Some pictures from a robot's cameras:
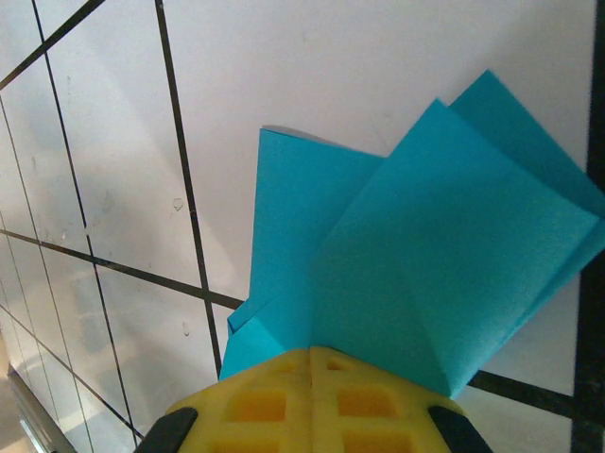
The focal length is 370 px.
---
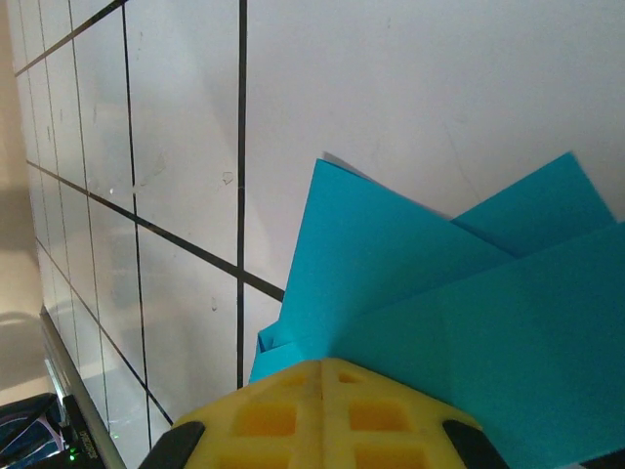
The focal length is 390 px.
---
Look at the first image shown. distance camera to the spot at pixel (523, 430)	6.4 centimeters
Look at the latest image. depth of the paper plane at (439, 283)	6.8 centimeters
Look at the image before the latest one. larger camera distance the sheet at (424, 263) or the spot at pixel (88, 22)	the spot at pixel (88, 22)
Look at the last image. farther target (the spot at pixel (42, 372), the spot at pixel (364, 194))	the spot at pixel (42, 372)
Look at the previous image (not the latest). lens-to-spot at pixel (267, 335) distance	9.6 centimeters
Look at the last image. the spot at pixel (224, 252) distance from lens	13.2 centimeters
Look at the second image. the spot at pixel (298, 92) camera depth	9.4 centimeters
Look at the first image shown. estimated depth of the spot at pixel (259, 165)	9.0 centimeters
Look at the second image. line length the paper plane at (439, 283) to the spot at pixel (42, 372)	74.2 centimeters
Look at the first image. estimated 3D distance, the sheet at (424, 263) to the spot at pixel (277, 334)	4.5 centimeters
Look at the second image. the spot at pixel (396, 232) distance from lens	7.4 centimeters
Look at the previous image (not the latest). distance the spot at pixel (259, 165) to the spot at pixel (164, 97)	4.6 centimeters
